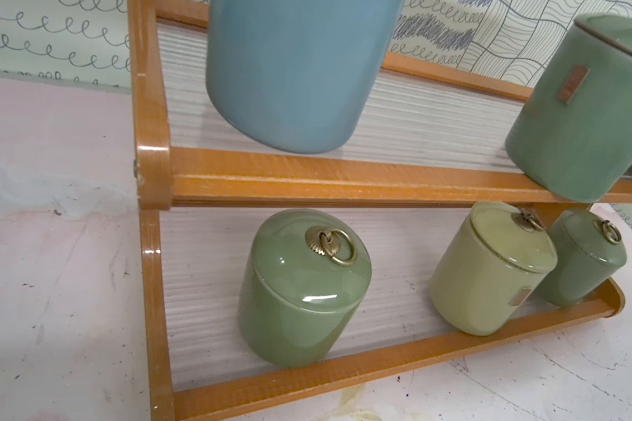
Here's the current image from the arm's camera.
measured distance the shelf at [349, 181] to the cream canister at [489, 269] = 16.3 cm
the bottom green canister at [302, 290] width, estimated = 6.8 cm
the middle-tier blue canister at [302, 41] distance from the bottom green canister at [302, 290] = 11.5 cm
